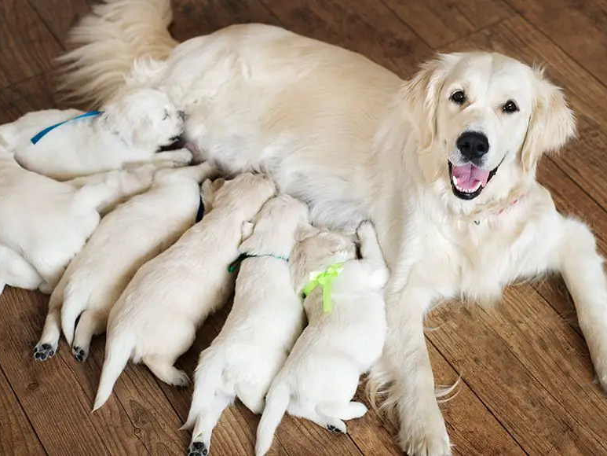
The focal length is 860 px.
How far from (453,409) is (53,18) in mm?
2249

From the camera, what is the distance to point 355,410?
82.0 inches

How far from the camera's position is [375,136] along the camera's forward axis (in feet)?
8.09

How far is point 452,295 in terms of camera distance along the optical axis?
239cm

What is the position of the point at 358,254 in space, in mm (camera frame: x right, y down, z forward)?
(151, 72, 2373)

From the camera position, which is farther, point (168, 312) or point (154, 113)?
point (154, 113)

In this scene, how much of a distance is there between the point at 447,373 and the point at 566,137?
681mm

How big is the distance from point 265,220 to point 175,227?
28 cm

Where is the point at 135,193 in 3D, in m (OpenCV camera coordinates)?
(-0.49, -0.10, 2.52)

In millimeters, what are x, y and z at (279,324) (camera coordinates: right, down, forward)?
(-59, 235, 2112)

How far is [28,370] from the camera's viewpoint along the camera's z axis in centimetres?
231

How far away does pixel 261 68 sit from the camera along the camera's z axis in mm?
2680

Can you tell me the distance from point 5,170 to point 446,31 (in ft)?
5.56

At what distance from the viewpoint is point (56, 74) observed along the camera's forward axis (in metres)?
3.17

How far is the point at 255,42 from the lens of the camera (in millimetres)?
2713

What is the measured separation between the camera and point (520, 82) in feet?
6.88

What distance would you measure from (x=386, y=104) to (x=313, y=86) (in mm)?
248

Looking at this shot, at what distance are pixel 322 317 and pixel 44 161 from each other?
1.05m

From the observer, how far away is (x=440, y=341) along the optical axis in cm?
233
